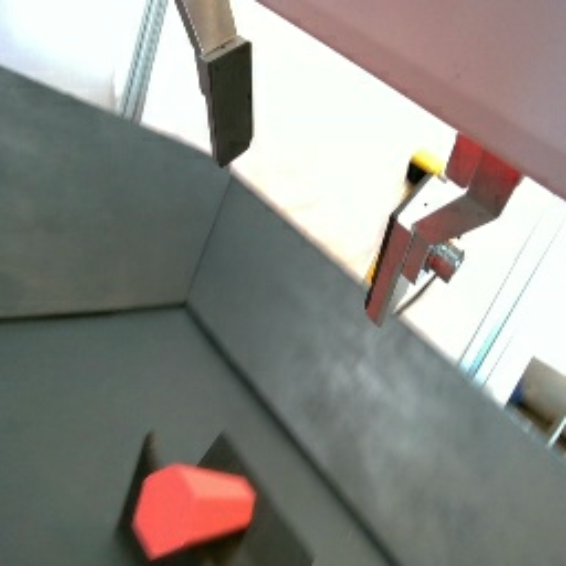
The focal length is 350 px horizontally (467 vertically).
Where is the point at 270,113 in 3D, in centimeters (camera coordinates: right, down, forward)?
(-1.1, -26.2, 70.4)

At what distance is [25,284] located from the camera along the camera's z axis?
14.34 inches

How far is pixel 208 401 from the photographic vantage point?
421 mm

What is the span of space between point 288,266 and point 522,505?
37.1cm

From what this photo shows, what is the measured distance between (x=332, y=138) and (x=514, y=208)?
0.304m

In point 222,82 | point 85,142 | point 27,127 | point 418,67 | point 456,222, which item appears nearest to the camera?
point 418,67

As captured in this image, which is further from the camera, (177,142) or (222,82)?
(177,142)

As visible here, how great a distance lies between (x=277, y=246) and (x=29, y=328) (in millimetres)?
346

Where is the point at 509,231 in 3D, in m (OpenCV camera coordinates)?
(0.343, -0.060, 0.504)

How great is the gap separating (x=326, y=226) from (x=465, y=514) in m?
0.402

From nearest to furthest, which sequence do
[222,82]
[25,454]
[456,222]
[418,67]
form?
[418,67] → [456,222] → [222,82] → [25,454]

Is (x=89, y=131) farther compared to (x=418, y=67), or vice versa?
(x=89, y=131)

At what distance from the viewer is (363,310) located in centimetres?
50.8

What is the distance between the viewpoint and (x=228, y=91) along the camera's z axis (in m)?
0.144

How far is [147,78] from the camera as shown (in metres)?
0.927

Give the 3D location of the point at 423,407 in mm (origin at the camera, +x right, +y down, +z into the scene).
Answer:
(188, 117, 440)

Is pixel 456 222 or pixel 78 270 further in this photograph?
pixel 78 270

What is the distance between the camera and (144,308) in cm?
49.0

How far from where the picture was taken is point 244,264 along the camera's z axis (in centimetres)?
56.3

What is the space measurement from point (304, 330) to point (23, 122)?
0.389 metres

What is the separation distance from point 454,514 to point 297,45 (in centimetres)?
64.2

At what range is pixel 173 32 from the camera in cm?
89.0

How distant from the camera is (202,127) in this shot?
84.0 cm
